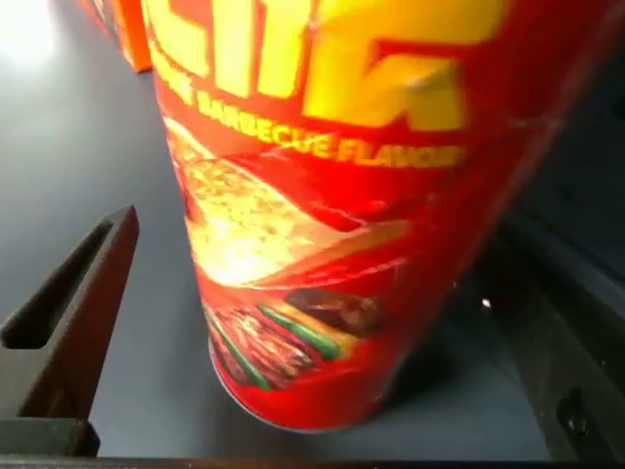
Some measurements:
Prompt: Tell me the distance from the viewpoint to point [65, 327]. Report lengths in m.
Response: 0.075 meters

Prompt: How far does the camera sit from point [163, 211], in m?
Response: 0.200 meters

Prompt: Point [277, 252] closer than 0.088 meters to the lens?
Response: yes

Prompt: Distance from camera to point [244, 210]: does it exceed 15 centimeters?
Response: no

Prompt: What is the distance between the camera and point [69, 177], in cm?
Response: 20.9 centimeters

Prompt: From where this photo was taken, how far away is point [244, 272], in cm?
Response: 7.6 centimeters

